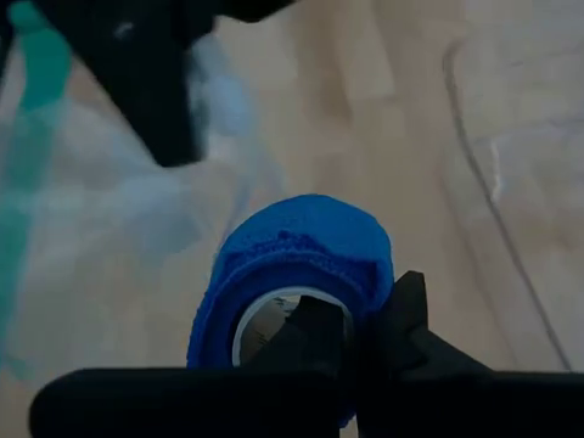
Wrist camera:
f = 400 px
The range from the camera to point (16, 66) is 0.45 m.
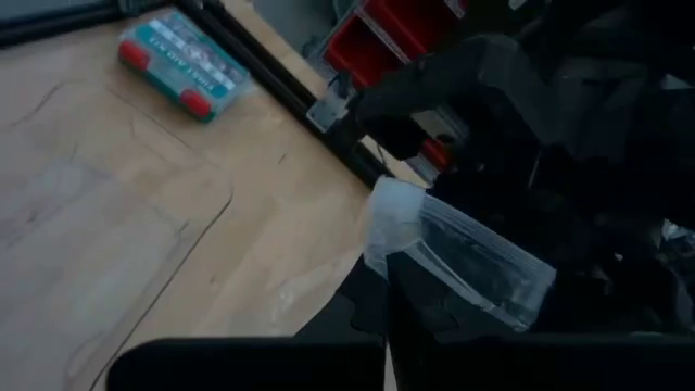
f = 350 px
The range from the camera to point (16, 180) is 0.33 m.
